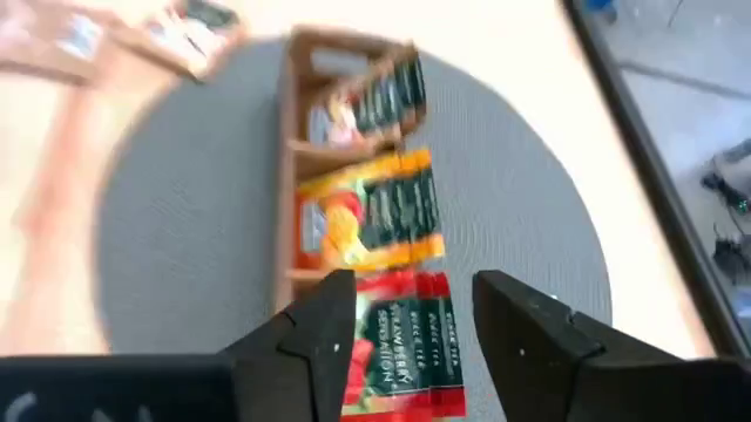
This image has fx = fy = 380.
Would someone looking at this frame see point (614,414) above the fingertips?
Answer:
No.
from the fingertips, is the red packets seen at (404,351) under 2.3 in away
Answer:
No.
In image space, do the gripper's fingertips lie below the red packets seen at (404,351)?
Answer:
No.
